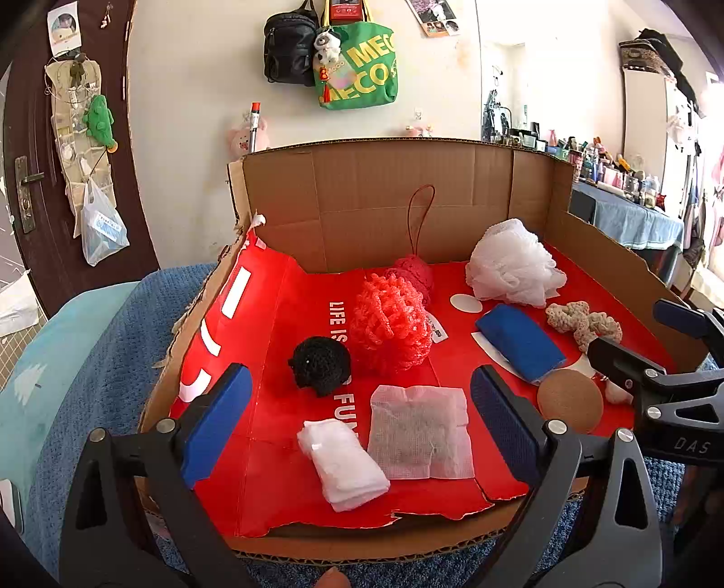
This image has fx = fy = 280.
Would you say the white gauze sachet @ (419, 431) is behind the folded white cloth @ (344, 466), depth-wise, from the camera's view? (Y/N)
Y
the red yarn ball @ (414, 273) or the point at (443, 59) nearer to camera
Pretty sure it's the red yarn ball @ (414, 273).
how far away is the cardboard box @ (398, 199) from the camera in this shot
Roughly is fine.
It's 27 centimetres away.
How far does the black crochet ball @ (320, 365) lie from the point of view of this shot? Roughly is fine.
About 15 centimetres.
Give the depth of the white bath pouf @ (514, 262) relative to the camera. Roughly is fine.
It's about 21 centimetres away.
Find the distance between the point at (437, 98) and the camera. Roughly is fine.
Roughly 102 centimetres from the viewpoint.
